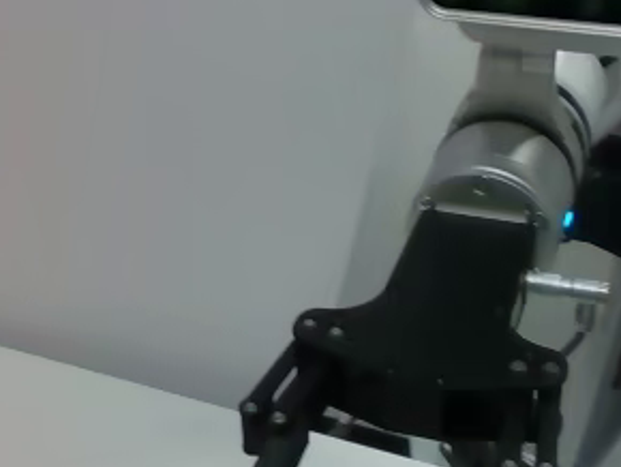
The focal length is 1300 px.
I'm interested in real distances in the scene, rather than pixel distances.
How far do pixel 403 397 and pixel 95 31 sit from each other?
0.48 m

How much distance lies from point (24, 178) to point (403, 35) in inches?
10.66

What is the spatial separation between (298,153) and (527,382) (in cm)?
45.7

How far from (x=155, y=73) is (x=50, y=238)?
135 millimetres

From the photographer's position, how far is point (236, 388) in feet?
2.98

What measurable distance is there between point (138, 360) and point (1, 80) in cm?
21.3

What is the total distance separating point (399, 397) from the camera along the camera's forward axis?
1.478 feet

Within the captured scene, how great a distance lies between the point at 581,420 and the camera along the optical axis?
2198 mm

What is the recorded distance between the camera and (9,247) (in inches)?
34.91

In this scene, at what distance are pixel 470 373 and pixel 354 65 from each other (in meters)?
0.45

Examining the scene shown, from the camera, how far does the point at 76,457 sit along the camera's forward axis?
0.72m

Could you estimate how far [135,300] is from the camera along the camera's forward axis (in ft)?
2.94

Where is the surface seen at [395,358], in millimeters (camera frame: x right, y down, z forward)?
(29, 44, 452)

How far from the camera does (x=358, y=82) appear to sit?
2.846 feet

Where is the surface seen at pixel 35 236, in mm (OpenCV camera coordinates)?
(-188, 2, 885)

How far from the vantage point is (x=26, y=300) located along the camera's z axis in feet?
2.94

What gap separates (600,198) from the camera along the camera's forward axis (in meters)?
2.16

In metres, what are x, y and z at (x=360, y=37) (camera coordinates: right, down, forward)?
(0.033, -0.129, 0.861)
